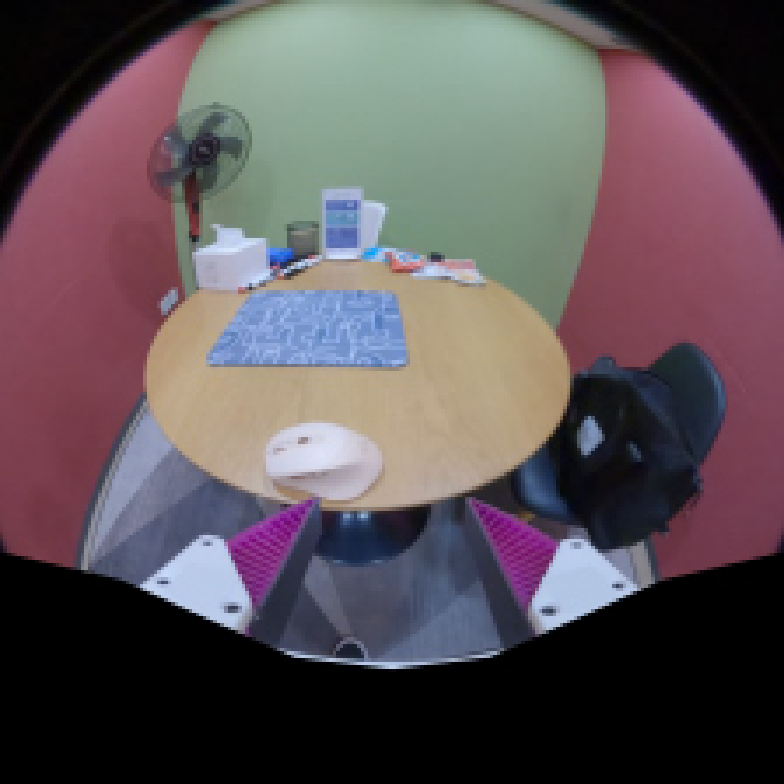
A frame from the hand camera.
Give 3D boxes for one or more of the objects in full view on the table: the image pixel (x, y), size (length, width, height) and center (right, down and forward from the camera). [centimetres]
- white computer mouse: [323, 460], [10.7, 5.9, 4.4], [-6.4, 6.4, 27.3] cm

